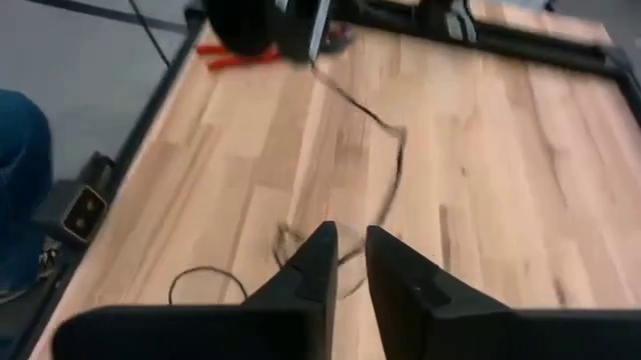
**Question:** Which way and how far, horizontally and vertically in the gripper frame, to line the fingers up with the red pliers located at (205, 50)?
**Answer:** 17.9 cm to the left and 7.0 cm up

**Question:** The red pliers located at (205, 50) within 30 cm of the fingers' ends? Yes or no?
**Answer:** No

